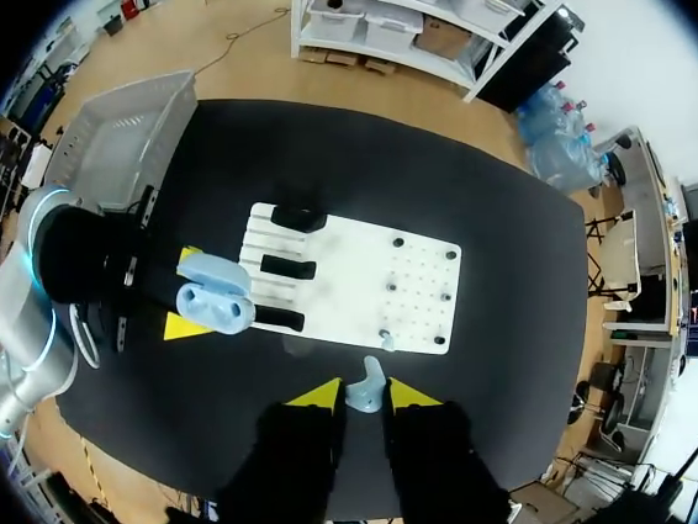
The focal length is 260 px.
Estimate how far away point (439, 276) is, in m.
0.355
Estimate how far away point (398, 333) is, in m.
0.337
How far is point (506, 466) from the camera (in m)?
0.381
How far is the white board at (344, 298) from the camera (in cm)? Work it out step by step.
Real span ≈ 15.6 cm
Edge pixels: (337, 341), (358, 221)
Span in the image = √((358 - 337)² + (341 - 221)²) = 122 px
Distance from the camera = focal length × real span / span in the image = 260 × 15.6 / 122 = 33.2 cm
